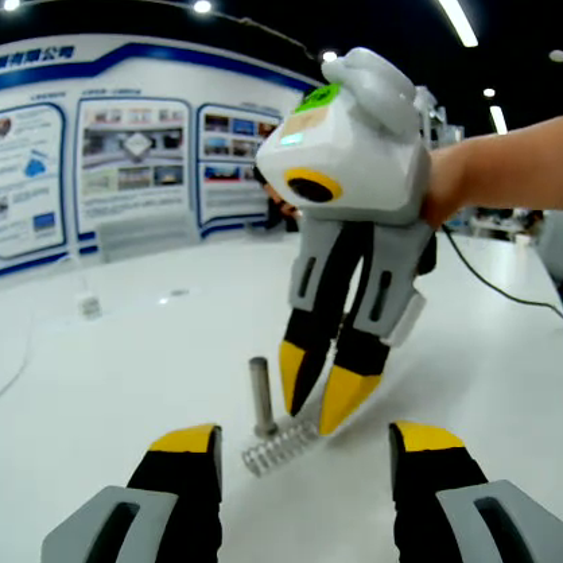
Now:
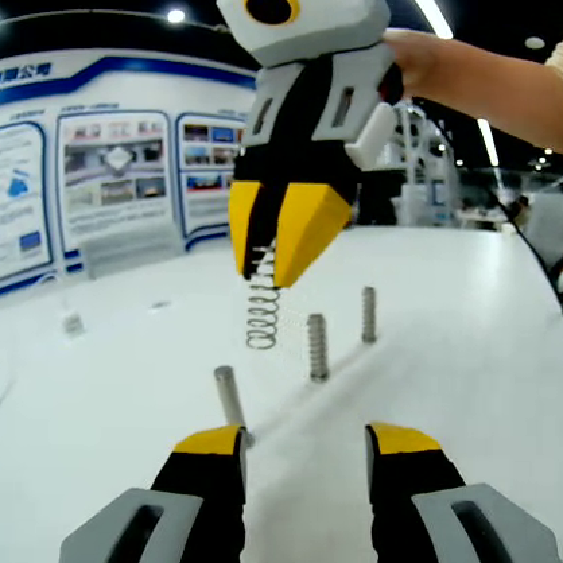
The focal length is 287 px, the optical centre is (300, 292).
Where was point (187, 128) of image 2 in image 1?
[208, 118]
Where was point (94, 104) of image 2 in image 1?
[117, 89]
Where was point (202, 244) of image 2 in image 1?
[218, 234]
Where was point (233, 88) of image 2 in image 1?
[257, 81]
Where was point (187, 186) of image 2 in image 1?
[205, 176]
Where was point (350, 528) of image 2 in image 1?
[369, 516]
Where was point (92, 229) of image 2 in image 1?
[106, 213]
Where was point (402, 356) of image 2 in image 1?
[417, 359]
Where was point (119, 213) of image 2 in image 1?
[135, 198]
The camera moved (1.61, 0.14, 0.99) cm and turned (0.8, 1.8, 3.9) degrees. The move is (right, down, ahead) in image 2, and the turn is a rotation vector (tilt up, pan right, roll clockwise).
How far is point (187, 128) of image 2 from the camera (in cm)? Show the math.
In image 1: (208, 118)
Lens distortion: too large to triangulate
Depth ≈ 197.8 cm
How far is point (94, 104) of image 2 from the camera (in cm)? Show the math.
In image 1: (117, 89)
Lens distortion: too large to triangulate
Depth ≈ 135.1 cm
